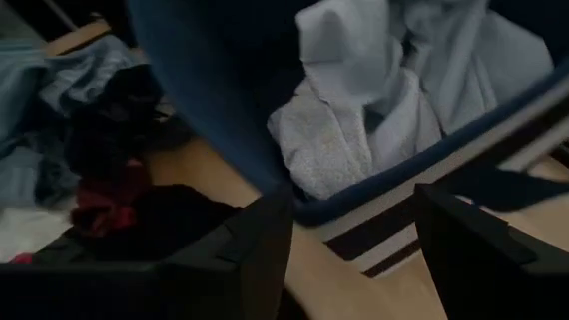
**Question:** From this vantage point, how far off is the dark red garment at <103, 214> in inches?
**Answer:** About 13.8 inches.

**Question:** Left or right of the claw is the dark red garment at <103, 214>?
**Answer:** Left.

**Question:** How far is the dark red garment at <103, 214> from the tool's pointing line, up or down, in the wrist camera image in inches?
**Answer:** 5.6 inches down.

